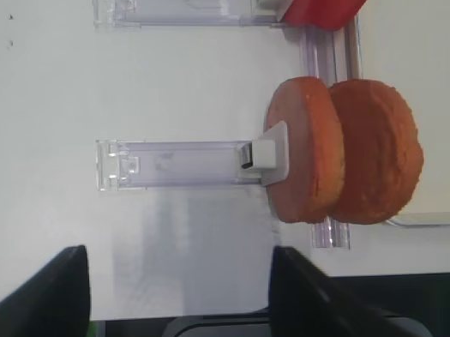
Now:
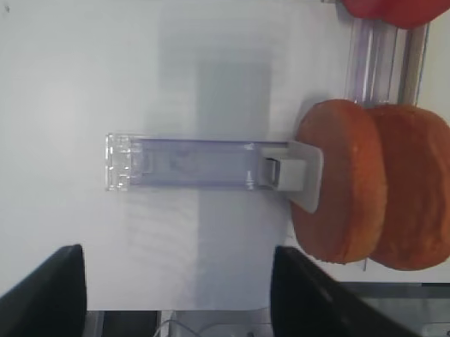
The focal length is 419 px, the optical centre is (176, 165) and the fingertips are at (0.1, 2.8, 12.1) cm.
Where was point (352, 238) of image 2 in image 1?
[319, 184]
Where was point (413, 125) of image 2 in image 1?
[357, 88]
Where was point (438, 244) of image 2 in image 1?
[399, 176]
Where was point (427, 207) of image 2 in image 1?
[382, 146]
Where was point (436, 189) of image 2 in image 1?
[385, 127]
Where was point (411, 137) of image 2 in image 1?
[358, 97]
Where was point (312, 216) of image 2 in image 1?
[285, 183]
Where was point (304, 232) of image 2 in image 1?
[279, 202]
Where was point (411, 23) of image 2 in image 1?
[341, 21]
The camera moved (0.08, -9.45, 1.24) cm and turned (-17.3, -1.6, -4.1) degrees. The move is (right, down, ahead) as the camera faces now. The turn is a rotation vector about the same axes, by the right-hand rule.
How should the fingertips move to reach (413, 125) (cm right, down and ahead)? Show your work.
In image 1: (357, 88)
Lens distortion: small
With the camera's turn undone = (357, 88) rotated by (17.3, 1.6, 4.1) degrees = (402, -41)
Shift in y = -41 - 125 = -166 px
Pixels from centre = -41 - 165 = -206 px
Depth = (focal length * move down - pixels from centre * move ahead) / shift = (419 * (-9.45) - (-206) * 1.24) / (-166) = (-3959.55 - (-255.44)) / (-166) = -3704.11 / (-166) = 22.3 cm
Right of the camera = (x - centre x) * depth / focal length = (413 - 176) * 22.3 / 419 = 12.6 cm
Down from the camera = (y - centre y) * depth / focal length = (125 - 165) * 22.3 / 419 = -2.1 cm
From the fingertips = (right, down, depth) - fingertips = (12.6, -2.1, 22.3) - (0.1, 2.8, 12.1) = (12.5, -4.9, 10.2) cm
If I closed now, would that point be between the fingertips? no
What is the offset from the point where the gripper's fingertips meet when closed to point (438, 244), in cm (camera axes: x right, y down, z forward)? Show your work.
In image 1: (399, 176)
Lens distortion: small
With the camera's turn undone = (399, 176) rotated by (17.3, 1.6, 4.1) degrees = (425, 63)
Shift in y = 63 - 244 = -181 px
Pixels from centre = 63 - 165 = -102 px
Depth = (focal length * move down - pixels from centre * move ahead) / shift = (419 * (-9.45) - (-102) * 1.24) / (-181) = (-3959.55 - (-126.48)) / (-181) = -3833.07 / (-181) = 21.2 cm
Right of the camera ≈ 13.1 cm
Down from the camera ≈ 4.0 cm
From the fingertips = (right, down, depth) - fingertips = (13.1, 4.0, 21.2) - (0.1, 2.8, 12.1) = (13.0, 1.2, 9.1) cm
If I closed now, would that point be between the fingertips? no
